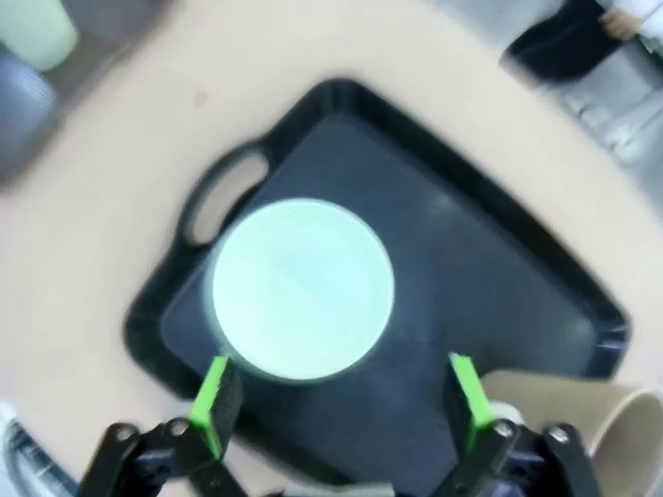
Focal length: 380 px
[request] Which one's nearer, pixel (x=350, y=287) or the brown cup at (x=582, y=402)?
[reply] The brown cup at (x=582, y=402)
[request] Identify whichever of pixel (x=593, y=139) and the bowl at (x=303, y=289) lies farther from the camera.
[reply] Pixel (x=593, y=139)
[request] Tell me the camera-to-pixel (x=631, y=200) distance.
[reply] 34.7 cm
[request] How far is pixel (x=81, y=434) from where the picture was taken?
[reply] 25.2 cm
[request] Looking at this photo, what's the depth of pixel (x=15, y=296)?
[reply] 25.6 cm
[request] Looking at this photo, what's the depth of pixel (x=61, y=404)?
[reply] 25.3 cm
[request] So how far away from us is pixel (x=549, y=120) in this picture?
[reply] 34.0 cm
